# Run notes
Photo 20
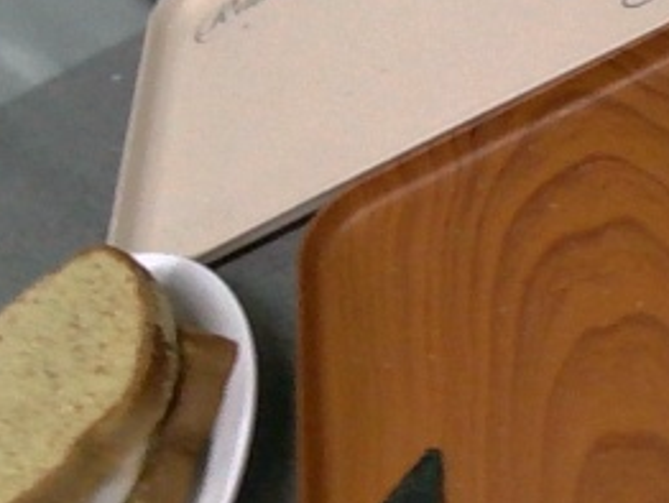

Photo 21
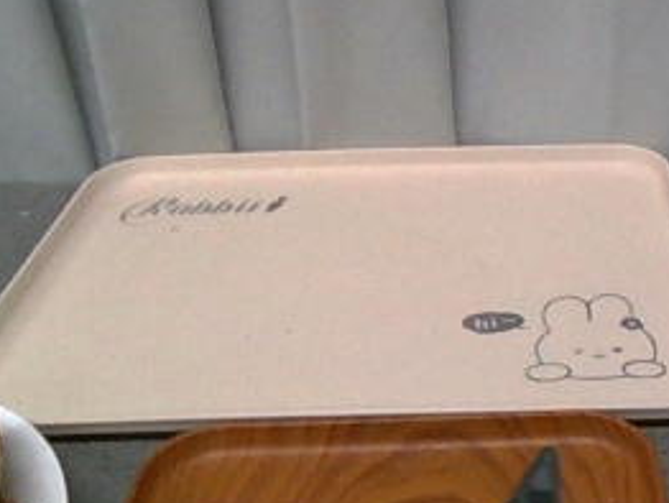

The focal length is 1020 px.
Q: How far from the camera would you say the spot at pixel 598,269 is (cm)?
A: about 55.7 cm
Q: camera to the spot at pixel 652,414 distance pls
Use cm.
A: about 44.3 cm
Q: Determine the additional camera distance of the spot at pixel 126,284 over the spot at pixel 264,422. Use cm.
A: about 13.6 cm
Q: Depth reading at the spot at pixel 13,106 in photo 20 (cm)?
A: about 74.4 cm
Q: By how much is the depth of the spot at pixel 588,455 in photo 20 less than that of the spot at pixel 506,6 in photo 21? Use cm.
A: 30.5 cm
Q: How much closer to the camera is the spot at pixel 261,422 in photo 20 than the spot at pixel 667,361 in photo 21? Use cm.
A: 6.8 cm
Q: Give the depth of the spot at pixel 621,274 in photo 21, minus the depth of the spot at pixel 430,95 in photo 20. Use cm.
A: 7.2 cm
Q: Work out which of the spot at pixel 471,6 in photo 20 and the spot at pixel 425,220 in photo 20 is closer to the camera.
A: the spot at pixel 425,220 in photo 20
